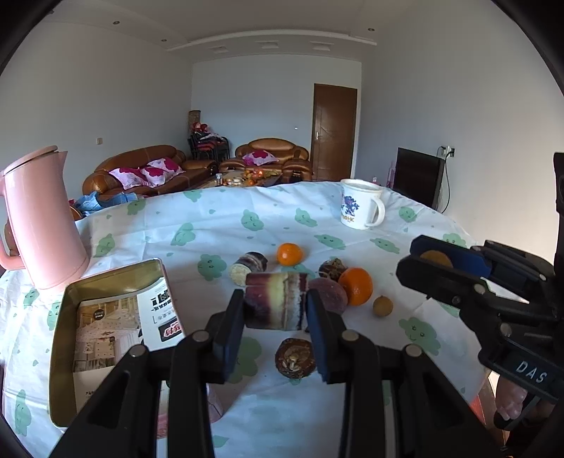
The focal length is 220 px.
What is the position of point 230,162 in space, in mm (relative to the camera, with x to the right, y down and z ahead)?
(-764, -1313, 3367)

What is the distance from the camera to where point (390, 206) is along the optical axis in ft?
1.679

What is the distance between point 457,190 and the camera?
107.0cm

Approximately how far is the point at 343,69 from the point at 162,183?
3.975 metres

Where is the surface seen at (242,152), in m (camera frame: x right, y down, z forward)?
(-0.628, -1.655, 3.768)

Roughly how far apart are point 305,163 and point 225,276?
3.498m

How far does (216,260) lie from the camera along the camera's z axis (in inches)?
13.02

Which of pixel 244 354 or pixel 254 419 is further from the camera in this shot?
pixel 244 354

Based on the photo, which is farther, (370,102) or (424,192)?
(370,102)

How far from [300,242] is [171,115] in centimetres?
420.9

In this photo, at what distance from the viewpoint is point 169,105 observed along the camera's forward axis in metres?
3.055

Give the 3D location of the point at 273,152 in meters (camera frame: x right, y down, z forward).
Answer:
(-0.039, -1.598, 3.656)

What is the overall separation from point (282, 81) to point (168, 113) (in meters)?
2.290

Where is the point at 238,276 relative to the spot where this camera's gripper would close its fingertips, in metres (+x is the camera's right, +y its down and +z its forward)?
(-0.048, 0.011, 0.144)

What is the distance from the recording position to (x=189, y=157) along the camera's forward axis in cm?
389.6

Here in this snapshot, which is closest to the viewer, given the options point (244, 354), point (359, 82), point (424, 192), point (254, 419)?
point (254, 419)

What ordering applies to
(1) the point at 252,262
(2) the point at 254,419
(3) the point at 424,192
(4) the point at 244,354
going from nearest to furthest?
1. (2) the point at 254,419
2. (4) the point at 244,354
3. (1) the point at 252,262
4. (3) the point at 424,192

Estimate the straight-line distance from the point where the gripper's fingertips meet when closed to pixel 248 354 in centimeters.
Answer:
9.9

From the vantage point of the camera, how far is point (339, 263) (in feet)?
0.950

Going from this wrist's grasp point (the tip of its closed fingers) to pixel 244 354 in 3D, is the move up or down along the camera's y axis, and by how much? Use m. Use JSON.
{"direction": "down", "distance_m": 0.076}

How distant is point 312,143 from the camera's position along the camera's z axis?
3990 mm

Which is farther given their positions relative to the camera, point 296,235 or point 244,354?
point 296,235

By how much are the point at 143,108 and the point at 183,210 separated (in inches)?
136.56

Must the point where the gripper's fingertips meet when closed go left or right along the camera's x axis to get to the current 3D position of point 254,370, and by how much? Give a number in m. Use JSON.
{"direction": "left", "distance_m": 0.020}

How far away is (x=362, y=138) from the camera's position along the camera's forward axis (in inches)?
140.14

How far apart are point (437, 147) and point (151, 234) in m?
1.986

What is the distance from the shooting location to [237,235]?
1.332 ft
